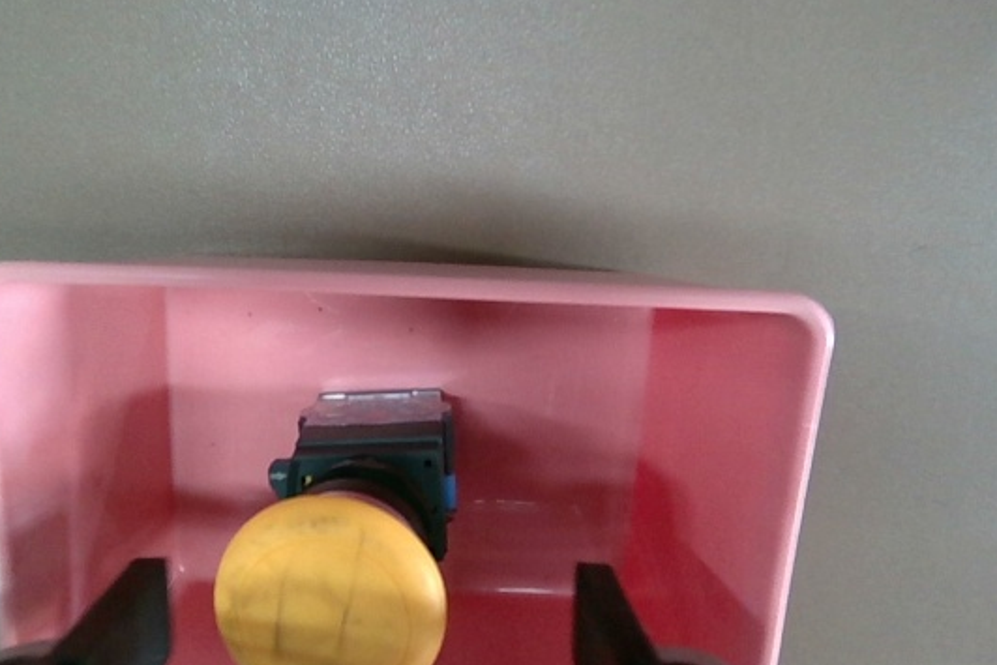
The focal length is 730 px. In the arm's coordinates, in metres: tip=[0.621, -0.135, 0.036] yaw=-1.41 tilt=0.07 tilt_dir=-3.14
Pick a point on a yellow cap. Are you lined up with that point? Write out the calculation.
Yellow cap: pixel (330, 628)
Where the gripper would land: (378, 585)
Offset right in the picture ≈ -0.004 m
Offset up in the picture ≈ 0.020 m, after correcting for the viewing angle (in raw pixels, the point is below the landing spot)
Picture right, in the arm's axes = (cos(yaw), sin(yaw)) = (cos(-1.41), sin(-1.41)) = (0.160, -0.987)
Picture up, in the arm's axes = (-sin(yaw), cos(yaw)) = (0.987, 0.160)
Move = offset right * picture right + offset up * picture up = -0.004 * (0.160, -0.987) + 0.020 * (0.987, 0.160) = (0.019, 0.007) m
Goal = tip + move = (0.621, -0.135) + (0.019, 0.007) = (0.640, -0.128) m
Length of the move = sqrt(0.019^2 + 0.007^2) = 0.02025 m
Lined up (within 0.02 m)? 0.02025 >= 0.02, so no
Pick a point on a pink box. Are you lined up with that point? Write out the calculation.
Pink box: pixel (68, 433)
Where the gripper would land: (378, 585)
Offset right in the picture ≈ -0.060 m
Offset up in the picture ≈ 0.041 m
Picture right, in the arm's axes = (cos(yaw), sin(yaw)) = (cos(-1.41), sin(-1.41)) = (0.160, -0.987)
Picture up, in the arm's axes = (-sin(yaw), cos(yaw)) = (0.987, 0.160)
Move = offset right * picture right + offset up * picture up = -0.060 * (0.160, -0.987) + 0.041 * (0.987, 0.160) = (0.031, 0.066) m
Goal = tip + move = (0.621, -0.135) + (0.031, 0.066) = (0.652, -0.069) m
Length of the move = sqrt(0.031^2 + 0.066^2) = 0.073 m
Lined up (within 0.02 m)? 0.073 >= 0.02, so no
